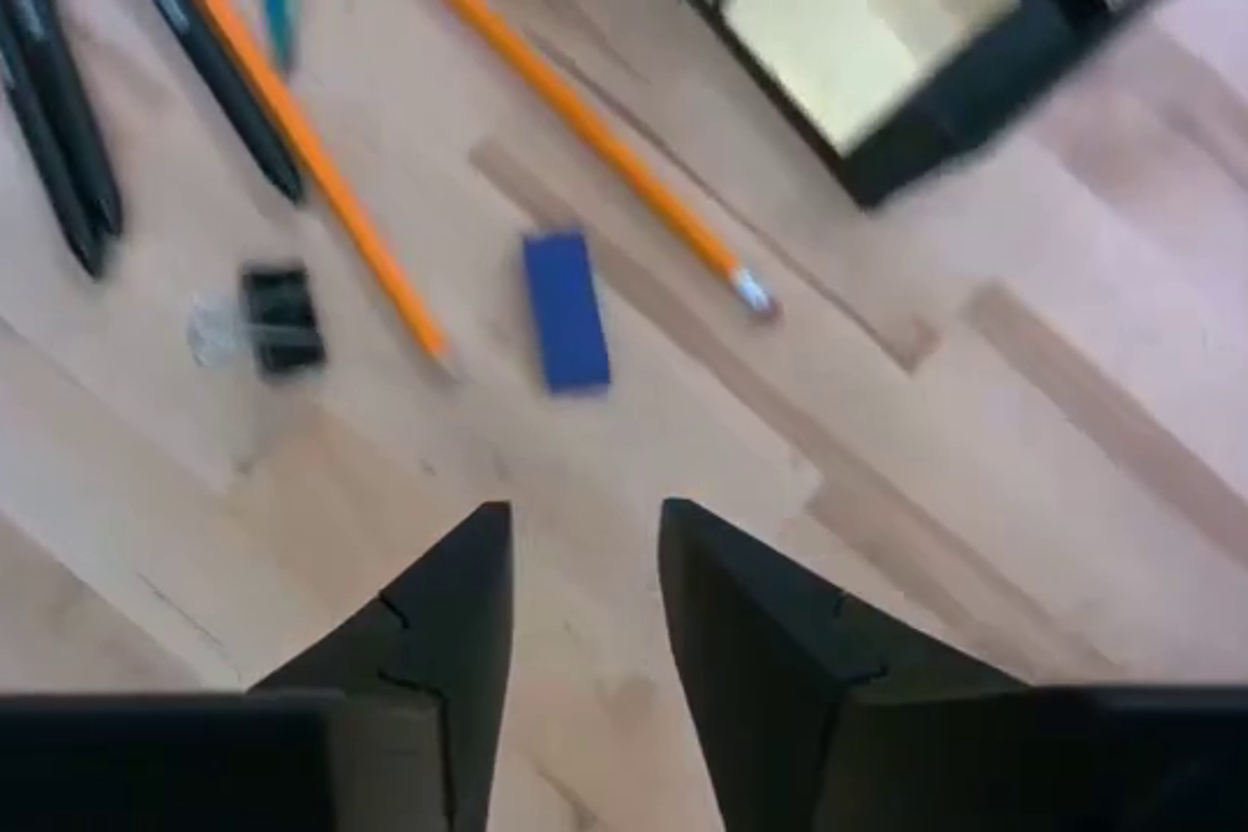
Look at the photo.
**Question:** I'm curious how long the small blue rectangular eraser @ (565,310) is. Tell me briefly.
**Answer:** About 5.0 cm.

**Question:** Would you mind estimating how wide the small blue rectangular eraser @ (565,310) is? Tell me briefly.
**Answer:** Around 2.1 cm across.

**Question:** Quick one: depth of the black binder clip @ (276,313)? Tell me briefly.
**Answer:** I'd say 22.8 cm.

**Question:** how far is it the long orange pencil @ (608,153) to the small blue rectangular eraser @ (565,310)
Tell me briefly.
**Answer:** They're about 5.2 cm apart.

